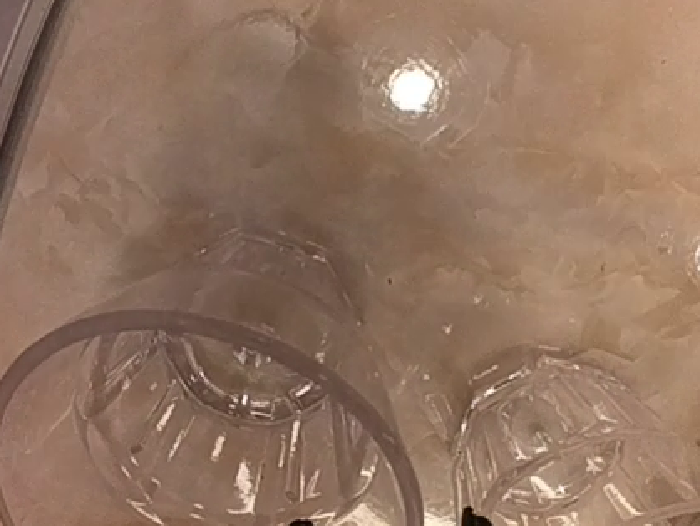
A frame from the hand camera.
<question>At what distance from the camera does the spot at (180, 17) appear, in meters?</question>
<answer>0.157 meters</answer>
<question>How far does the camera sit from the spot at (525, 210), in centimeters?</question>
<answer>17.2 centimeters</answer>
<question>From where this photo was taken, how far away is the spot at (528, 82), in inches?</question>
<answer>6.3 inches</answer>
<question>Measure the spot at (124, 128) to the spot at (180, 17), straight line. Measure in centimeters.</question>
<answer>3.6 centimeters</answer>
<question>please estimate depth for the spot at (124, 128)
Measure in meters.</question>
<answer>0.166 meters</answer>
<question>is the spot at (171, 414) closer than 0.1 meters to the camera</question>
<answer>nope</answer>
